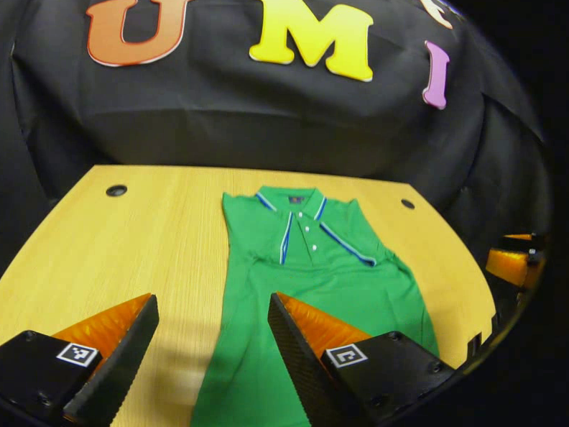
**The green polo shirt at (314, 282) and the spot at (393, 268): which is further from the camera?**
spot at (393, 268)

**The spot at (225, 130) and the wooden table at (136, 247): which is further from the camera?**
spot at (225, 130)

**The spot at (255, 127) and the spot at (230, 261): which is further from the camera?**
spot at (255, 127)

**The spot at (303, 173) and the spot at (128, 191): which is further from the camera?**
spot at (303, 173)

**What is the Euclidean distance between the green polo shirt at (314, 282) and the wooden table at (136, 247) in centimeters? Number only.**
30.5

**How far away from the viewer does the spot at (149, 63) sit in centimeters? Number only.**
38.3

